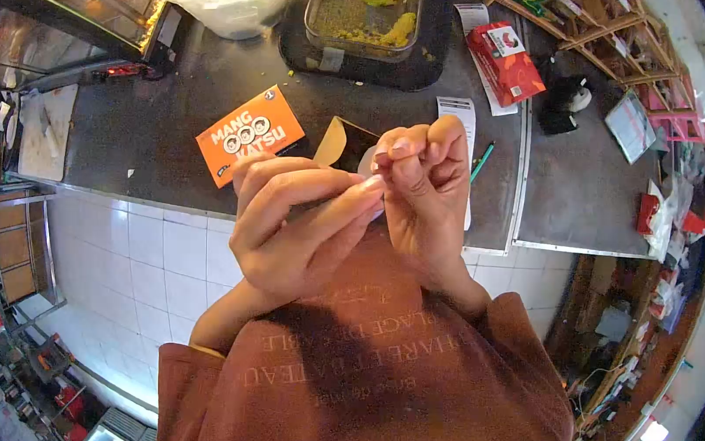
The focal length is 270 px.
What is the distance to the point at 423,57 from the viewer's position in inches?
17.81

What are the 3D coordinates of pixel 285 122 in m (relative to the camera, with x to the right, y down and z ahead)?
(-0.108, -0.159, 0.410)

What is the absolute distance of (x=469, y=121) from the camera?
1.512ft

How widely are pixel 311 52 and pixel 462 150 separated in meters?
0.42

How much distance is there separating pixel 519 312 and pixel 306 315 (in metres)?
0.24

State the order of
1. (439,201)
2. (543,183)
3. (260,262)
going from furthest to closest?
(543,183) > (439,201) > (260,262)

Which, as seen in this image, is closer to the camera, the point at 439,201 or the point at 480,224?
the point at 439,201

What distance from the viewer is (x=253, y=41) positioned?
430mm

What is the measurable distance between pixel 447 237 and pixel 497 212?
1.394 ft

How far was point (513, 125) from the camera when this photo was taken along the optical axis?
492 millimetres

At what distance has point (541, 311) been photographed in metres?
1.41

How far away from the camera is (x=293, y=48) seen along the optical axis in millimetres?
440

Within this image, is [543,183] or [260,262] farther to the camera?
[543,183]

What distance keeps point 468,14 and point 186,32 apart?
23.88 inches

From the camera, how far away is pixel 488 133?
492 mm

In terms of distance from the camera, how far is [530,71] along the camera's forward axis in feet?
1.34

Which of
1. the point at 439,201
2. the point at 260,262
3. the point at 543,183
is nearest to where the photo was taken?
the point at 260,262

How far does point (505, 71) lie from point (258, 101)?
18.70 inches

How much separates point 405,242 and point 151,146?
1.742 ft

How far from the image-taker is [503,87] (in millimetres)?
428

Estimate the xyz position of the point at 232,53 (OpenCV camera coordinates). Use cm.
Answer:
(-23.9, -33.4, 42.7)

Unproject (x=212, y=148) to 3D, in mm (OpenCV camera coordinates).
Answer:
(-237, -120, 402)
